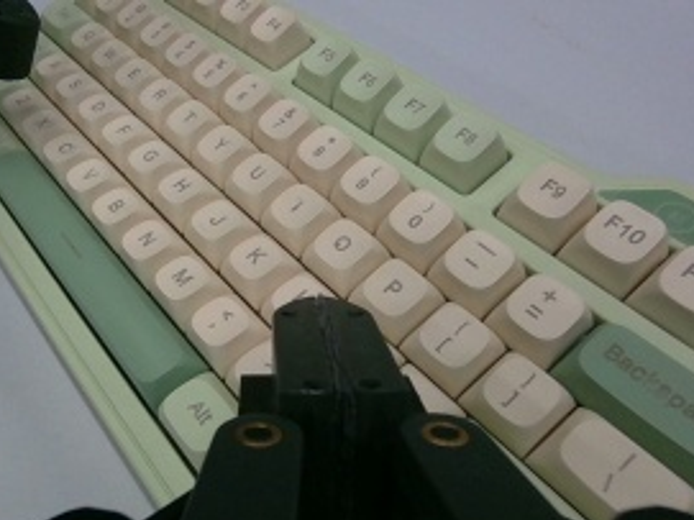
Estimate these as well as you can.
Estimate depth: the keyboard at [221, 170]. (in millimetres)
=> ~174 millimetres
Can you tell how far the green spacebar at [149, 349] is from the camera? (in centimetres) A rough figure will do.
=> ~15 centimetres
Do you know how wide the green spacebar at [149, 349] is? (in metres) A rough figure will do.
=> ~0.02 metres
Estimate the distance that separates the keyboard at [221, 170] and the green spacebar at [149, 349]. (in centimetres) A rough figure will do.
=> ~6 centimetres
